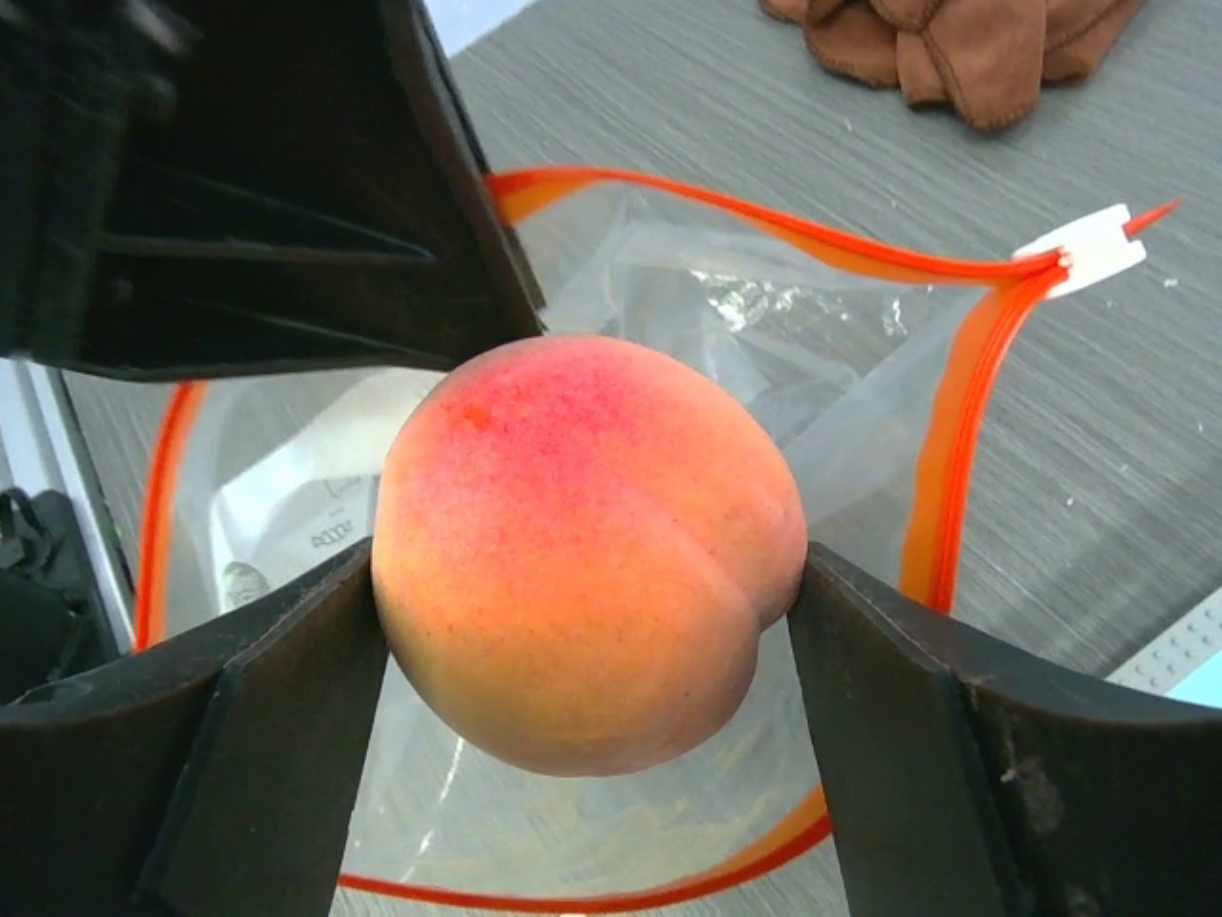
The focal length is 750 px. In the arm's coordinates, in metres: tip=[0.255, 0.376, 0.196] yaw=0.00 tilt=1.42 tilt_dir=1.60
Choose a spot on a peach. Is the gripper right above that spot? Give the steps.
Peach: at (583, 545)
Spot straight below the gripper: (589, 557)
Error right in the image ≈ 0.009 m
Error up in the image ≈ -0.017 m
Image right, in the arm's axes = (cos(yaw), sin(yaw)) = (cos(0.00), sin(0.00)) = (1.000, 0.000)
Image up, in the arm's axes = (-sin(yaw), cos(yaw)) = (0.000, 1.000)
Move = error right × image right + error up × image up = 0.009 × (1.000, 0.000) + (-0.017) × (0.000, 1.000) = (0.009, -0.017) m
Target = tip + move = (0.255, 0.376) + (0.009, -0.017) = (0.264, 0.359) m
Length of the move = √(0.009² + (-0.017)²) = 0.019 m
Lined up (within 0.02 m)? 0.019 < 0.02, so yes
